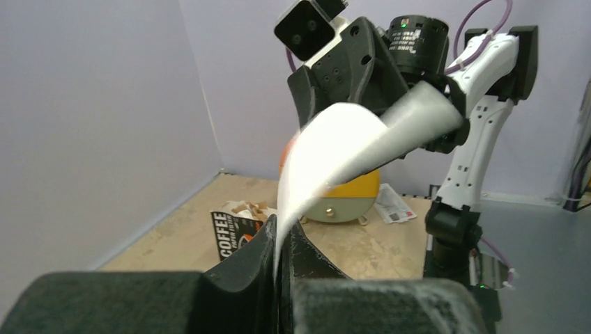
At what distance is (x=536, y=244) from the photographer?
2.006ft

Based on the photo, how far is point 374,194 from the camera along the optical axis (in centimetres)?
67.6

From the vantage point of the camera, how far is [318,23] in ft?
0.809

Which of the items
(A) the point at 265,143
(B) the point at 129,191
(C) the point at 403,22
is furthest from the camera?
(A) the point at 265,143

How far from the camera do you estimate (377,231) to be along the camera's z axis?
71.9 centimetres

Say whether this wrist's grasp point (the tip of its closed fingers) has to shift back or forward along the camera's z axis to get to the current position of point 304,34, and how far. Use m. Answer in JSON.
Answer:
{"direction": "forward", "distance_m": 0.106}

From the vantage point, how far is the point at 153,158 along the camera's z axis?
860 mm

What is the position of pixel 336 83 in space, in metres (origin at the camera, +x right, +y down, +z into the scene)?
(0.029, -0.068, 0.233)

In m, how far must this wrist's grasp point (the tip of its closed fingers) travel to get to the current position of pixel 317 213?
0.589

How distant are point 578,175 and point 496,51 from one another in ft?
1.565

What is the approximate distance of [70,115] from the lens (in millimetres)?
651

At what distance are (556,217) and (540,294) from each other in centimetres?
25.9

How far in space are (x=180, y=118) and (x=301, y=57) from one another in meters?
0.772

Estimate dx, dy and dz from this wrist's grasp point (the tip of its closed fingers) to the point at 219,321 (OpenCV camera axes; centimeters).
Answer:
(-0.4, -0.2, -10.3)

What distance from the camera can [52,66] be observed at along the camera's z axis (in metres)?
0.611

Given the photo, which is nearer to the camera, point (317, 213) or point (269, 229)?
point (269, 229)

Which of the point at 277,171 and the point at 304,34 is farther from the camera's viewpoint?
the point at 277,171

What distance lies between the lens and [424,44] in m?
0.269

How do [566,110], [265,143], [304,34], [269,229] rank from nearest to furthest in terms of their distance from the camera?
[269,229]
[304,34]
[566,110]
[265,143]

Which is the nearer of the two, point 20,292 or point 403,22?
point 403,22

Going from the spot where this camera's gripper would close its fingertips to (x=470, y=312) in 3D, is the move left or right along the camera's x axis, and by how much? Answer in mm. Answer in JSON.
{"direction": "right", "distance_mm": 27}

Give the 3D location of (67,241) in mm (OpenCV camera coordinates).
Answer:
(-527, 161, 670)

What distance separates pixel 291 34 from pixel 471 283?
540 millimetres

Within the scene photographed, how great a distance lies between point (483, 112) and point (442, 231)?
0.692ft

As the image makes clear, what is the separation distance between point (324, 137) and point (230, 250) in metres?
0.592

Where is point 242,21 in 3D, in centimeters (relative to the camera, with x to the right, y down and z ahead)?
(-16.3, -42.6, 85.2)

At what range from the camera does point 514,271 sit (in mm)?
556
